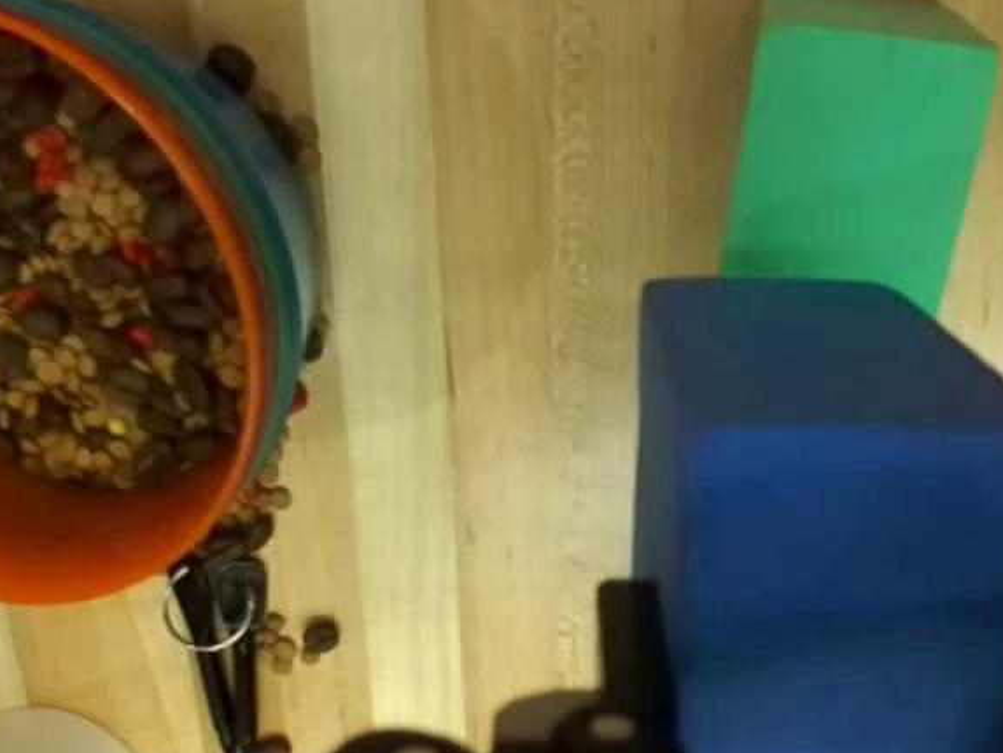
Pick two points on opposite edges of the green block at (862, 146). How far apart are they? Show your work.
Real span ≈ 3.6 cm
Edges: (744, 127), (976, 165)
Span in pixels = sqrt((976 - 744)^2 + (165 - 127)^2) = 235 px
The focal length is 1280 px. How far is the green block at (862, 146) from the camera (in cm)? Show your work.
Depth = focal length * real span / span in pixels = 1280 * 3.6 / 235 = 19.6 cm
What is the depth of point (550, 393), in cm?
30.8
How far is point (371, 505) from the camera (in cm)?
33.0
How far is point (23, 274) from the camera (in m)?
0.275
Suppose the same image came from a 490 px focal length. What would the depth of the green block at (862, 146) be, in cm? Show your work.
Depth = focal length * real span / span in pixels = 490 * 3.6 / 235 = 7.5 cm
